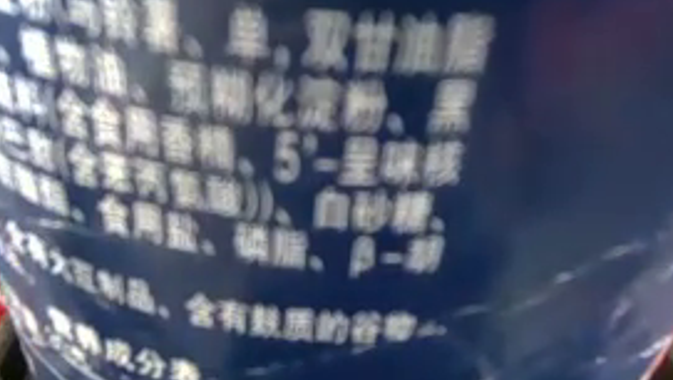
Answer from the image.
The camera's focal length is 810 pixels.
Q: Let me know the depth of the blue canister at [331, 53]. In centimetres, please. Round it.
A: 4 cm
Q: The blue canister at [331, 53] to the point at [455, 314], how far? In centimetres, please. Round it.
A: 2 cm
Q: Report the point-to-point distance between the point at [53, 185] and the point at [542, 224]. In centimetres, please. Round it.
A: 3 cm
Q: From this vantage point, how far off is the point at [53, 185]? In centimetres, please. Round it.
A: 5 cm
